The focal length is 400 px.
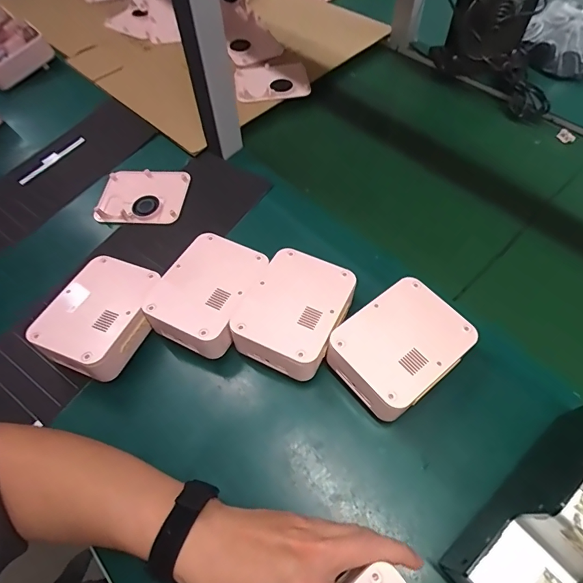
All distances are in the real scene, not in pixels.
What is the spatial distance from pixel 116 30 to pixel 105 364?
2.349 ft

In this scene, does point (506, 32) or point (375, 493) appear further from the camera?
point (506, 32)

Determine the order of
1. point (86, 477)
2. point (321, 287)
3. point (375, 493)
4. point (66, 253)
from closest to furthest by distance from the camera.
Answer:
point (86, 477) < point (375, 493) < point (321, 287) < point (66, 253)

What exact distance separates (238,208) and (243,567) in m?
0.418

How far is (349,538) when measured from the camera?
0.309 meters

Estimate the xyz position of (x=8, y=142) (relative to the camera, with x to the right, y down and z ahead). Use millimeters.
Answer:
(-492, -259, 697)

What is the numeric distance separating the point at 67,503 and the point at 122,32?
2.872 ft

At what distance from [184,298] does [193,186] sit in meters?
0.229

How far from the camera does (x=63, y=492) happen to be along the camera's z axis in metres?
0.319

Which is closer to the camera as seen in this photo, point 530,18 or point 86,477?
point 86,477

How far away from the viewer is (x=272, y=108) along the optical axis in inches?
26.27

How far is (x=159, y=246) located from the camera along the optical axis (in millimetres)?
567

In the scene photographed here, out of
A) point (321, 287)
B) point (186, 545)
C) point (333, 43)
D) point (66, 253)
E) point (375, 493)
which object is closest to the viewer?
point (186, 545)

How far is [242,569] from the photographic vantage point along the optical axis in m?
0.277

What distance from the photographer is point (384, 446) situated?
39.6 centimetres

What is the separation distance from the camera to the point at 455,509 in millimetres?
363

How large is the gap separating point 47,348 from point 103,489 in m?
0.162

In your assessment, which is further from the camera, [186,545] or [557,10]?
[557,10]

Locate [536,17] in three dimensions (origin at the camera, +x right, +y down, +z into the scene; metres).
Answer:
(0.419, -0.469, 0.687)

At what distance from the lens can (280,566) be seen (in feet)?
0.923

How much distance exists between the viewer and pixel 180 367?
1.500ft

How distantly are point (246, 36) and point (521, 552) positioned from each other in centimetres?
87.3

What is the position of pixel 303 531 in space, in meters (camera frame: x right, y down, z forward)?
(0.009, 0.184, 0.308)
